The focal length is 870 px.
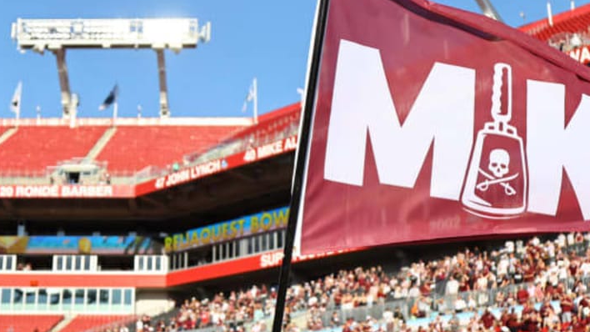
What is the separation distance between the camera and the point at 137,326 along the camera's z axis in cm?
4311

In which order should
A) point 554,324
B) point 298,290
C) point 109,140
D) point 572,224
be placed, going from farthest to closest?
point 109,140, point 298,290, point 554,324, point 572,224

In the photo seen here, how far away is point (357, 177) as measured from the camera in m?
4.85

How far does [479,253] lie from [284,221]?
16483 millimetres

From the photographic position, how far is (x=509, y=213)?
5.37 m

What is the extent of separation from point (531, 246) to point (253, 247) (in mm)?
23073

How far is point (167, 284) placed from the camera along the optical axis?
53828 mm

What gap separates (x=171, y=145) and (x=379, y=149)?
59114mm

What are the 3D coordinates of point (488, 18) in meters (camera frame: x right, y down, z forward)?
(1.27, -0.96, 5.68)

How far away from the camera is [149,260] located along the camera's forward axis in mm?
55103

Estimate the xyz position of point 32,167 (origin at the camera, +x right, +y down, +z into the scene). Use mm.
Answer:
(-17949, 111, 60185)

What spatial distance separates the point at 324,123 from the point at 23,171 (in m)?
57.0

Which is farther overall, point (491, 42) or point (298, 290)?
point (298, 290)

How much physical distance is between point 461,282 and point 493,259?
197cm

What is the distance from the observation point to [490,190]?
17.6 ft

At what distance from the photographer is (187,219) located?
5558 centimetres

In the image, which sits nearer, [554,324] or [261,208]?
[554,324]

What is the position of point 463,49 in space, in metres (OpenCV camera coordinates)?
(1.07, -0.74, 5.51)

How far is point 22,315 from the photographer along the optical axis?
5378 cm

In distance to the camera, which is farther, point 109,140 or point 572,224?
point 109,140

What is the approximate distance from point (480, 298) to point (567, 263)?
2.74 m

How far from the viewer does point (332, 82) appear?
4.72 metres

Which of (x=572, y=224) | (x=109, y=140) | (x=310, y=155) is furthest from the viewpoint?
(x=109, y=140)
